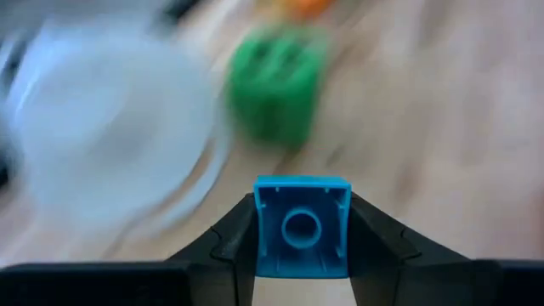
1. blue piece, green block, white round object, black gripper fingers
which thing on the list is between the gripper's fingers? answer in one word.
blue
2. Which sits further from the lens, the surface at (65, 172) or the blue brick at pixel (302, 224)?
surface at (65, 172)
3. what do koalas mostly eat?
koalas mostly eat eucalyptus leaves.
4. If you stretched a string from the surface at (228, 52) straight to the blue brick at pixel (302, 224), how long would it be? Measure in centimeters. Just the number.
30.8
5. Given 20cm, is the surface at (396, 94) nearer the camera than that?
No.
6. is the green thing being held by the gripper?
no, the green thing is sitting on the surface behind the gripper.
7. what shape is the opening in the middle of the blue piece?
round, like a circle
